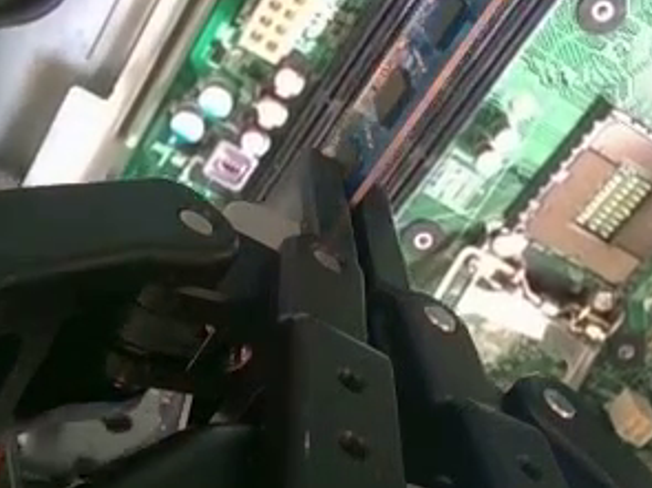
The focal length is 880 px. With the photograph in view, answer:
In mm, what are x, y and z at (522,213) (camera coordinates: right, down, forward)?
(52, -8, 236)

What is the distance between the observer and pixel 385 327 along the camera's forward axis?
0.121 metres

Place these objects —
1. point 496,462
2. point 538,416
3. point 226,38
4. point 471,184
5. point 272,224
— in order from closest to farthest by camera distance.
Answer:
point 496,462 → point 538,416 → point 272,224 → point 226,38 → point 471,184

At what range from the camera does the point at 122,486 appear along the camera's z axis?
0.075m

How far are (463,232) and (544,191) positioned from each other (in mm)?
25

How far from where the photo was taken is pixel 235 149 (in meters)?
0.218

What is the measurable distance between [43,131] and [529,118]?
5.11 inches

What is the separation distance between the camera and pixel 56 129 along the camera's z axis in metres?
0.226

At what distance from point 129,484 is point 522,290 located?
183 millimetres

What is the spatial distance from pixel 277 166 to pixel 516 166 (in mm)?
63

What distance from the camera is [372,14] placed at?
0.203m

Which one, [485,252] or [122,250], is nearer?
[122,250]

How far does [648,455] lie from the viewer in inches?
11.21

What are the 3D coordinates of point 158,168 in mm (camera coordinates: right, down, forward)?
(-44, -20, 229)

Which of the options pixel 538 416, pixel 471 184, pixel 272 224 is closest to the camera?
pixel 538 416

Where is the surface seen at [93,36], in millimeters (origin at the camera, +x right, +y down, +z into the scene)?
(-60, -54, 224)

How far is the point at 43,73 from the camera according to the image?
0.750 ft

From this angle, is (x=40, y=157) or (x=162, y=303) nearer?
(x=162, y=303)

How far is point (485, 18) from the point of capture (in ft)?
0.664

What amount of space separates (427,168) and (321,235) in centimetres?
9.9

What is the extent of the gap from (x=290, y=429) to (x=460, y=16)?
0.146 meters

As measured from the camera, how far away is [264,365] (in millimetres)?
99

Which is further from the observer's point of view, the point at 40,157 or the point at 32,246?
the point at 40,157
